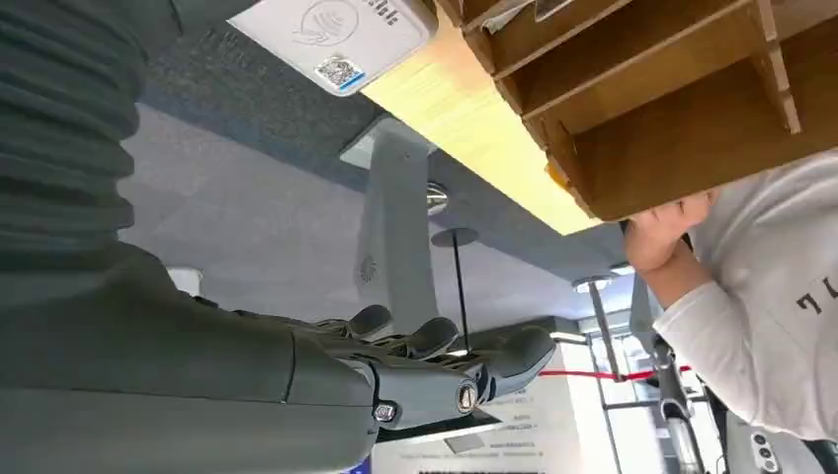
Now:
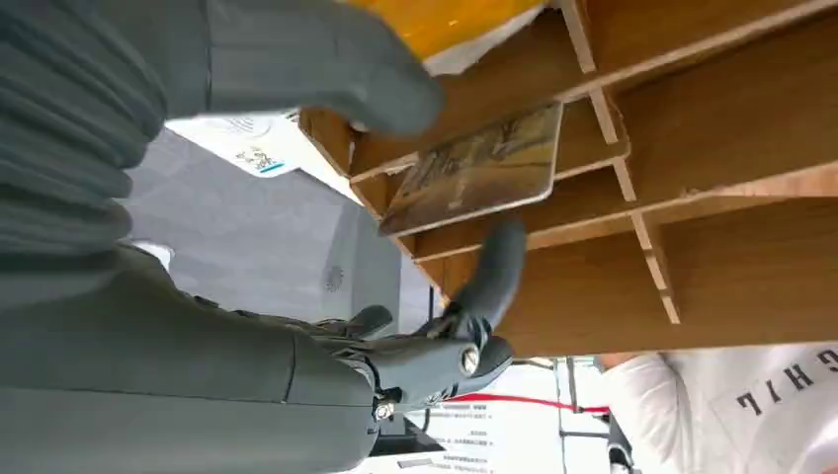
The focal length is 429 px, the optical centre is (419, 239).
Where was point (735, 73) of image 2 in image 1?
out of view
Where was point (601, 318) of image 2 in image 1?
[710, 155]
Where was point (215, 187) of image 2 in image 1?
[235, 201]
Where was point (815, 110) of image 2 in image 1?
out of view
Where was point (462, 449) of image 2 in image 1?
[508, 435]
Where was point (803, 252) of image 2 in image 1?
out of view
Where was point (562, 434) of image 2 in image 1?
[606, 407]
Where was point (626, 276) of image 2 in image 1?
[728, 110]
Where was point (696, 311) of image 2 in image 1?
[816, 118]
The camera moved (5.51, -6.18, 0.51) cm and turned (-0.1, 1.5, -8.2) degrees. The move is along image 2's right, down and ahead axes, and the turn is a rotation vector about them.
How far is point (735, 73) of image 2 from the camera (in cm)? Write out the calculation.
Match in image 1: out of view, so can't triangulate
Estimated depth ≈ 14.3 cm
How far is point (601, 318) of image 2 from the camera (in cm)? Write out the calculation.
Match in image 1: (710, 155)
Lens distortion: small
Without the rotation = (710, 155) rotated by (0.1, -1.5, 8.2) degrees = (703, 197)
Shift in y = 197 − 318 = -121 px
Pixels from centre = 197 − 239 = -42 px
Depth = (focal length × move down − pixels from centre × move ahead) ÷ shift = (429 × (-6.18) − (-42) × 0.51) ÷ (-121) = (-2651.22 − (-21.42)) ÷ (-121) = -2629.8 ÷ (-121) = 21.7 cm
